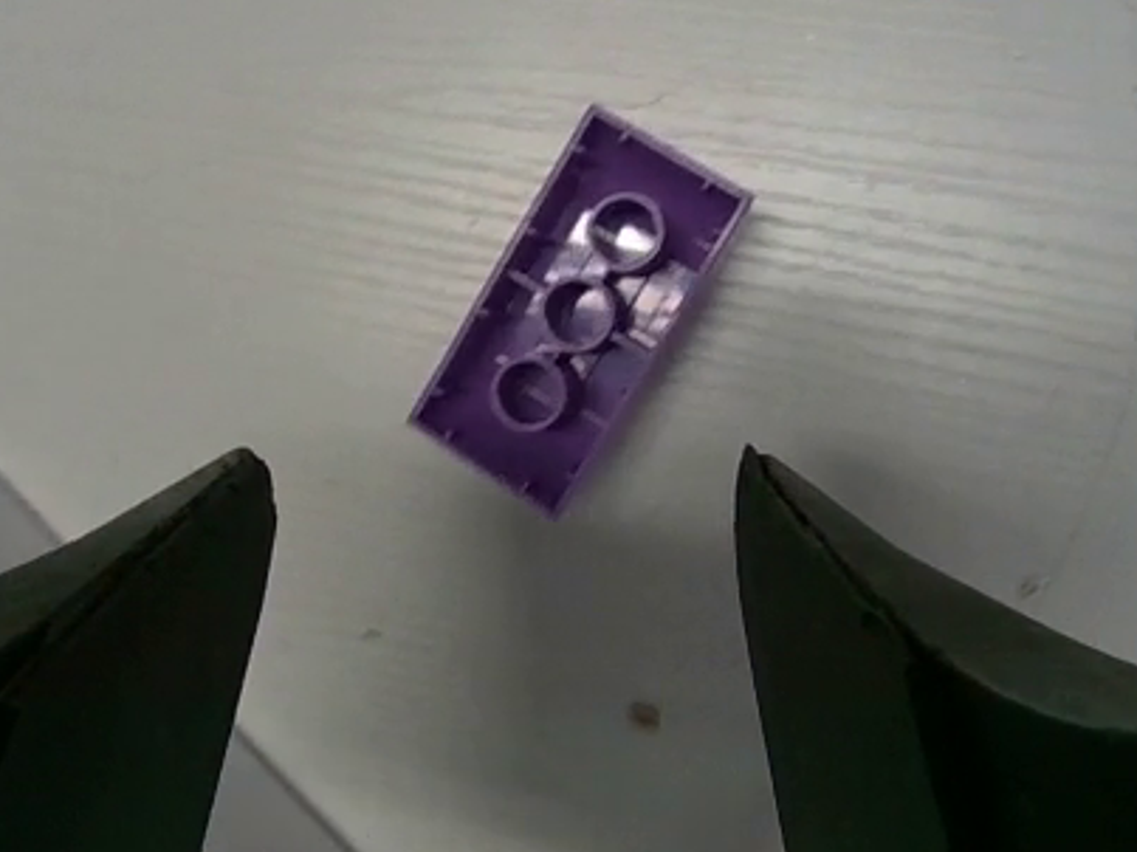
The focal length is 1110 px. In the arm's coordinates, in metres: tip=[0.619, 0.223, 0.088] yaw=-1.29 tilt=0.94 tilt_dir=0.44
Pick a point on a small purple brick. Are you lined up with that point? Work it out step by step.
Small purple brick: at (582, 306)
Spot straight below the gripper: (566, 462)
Error right in the picture ≈ 0.003 m
Error up in the picture ≈ 0.027 m
Picture right, in the arm's axes = (cos(yaw), sin(yaw)) = (cos(-1.29), sin(-1.29)) = (0.277, -0.961)
Picture up, in the arm's axes = (-sin(yaw), cos(yaw)) = (0.961, 0.277)
Move = error right × picture right + error up × picture up = 0.003 × (0.277, -0.961) + 0.027 × (0.961, 0.277) = (0.027, 0.005) m
New position = tip + move = (0.619, 0.223) + (0.027, 0.005) = (0.646, 0.228) m
Length of the move = √(0.027² + 0.005²) = 0.027 m
Lined up (within 0.02 m)? 0.027 ≥ 0.02, so no
